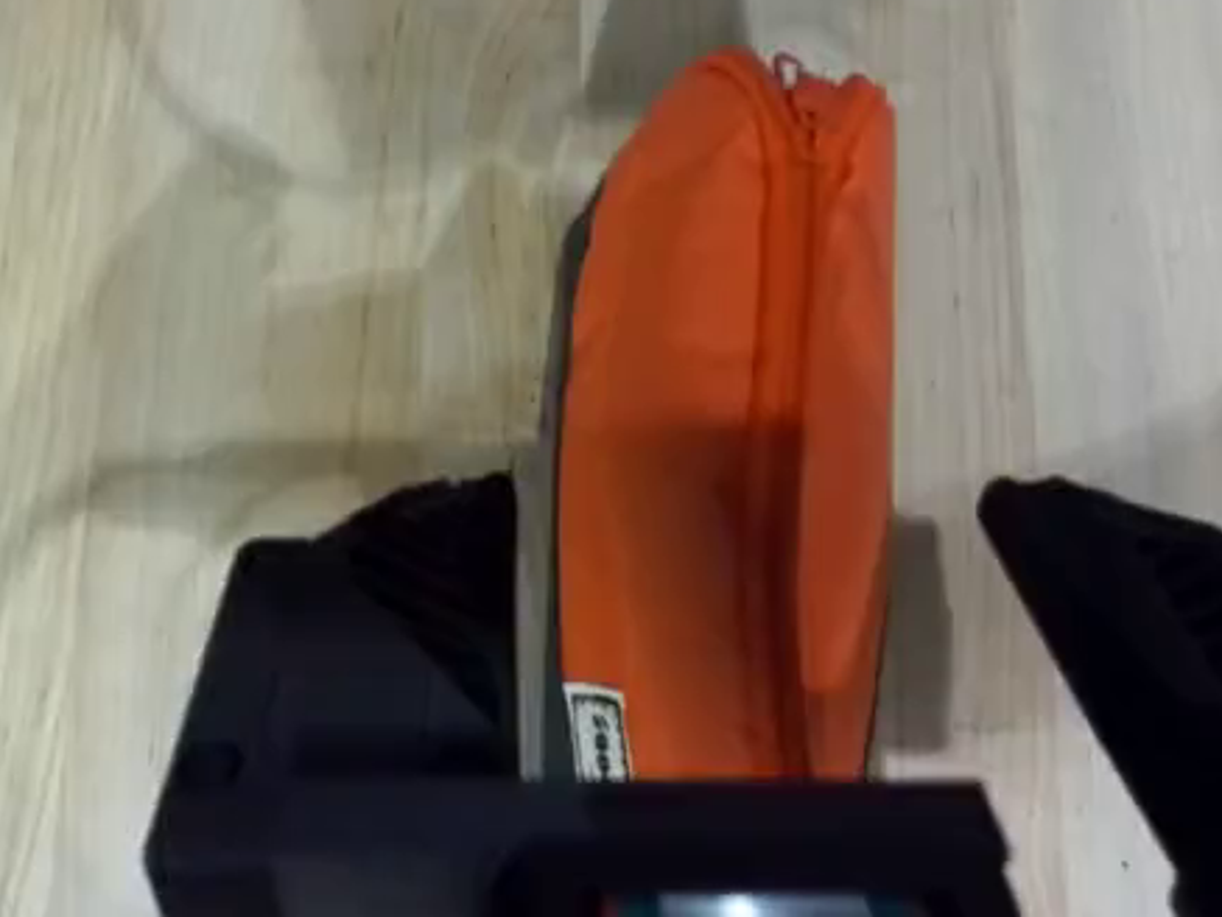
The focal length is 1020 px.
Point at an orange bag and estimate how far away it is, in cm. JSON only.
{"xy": [725, 415], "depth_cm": 20.8}
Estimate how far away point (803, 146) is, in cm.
22.2
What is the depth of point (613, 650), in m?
0.230
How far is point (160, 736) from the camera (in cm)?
27.6
